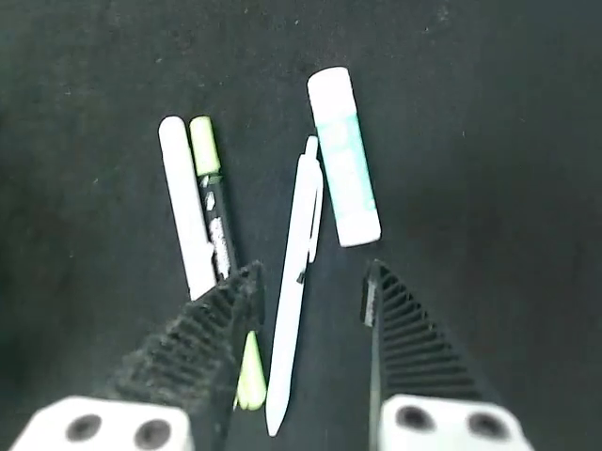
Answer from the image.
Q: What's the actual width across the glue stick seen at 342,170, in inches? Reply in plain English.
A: Around 0.8 inches, I'd say.
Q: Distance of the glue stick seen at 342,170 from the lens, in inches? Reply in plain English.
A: Approximately 8.2 inches.
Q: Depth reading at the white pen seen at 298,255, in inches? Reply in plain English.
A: It's roughly 8.5 inches from the lens.
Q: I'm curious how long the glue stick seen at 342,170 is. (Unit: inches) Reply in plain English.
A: That's around 3.5 inches.
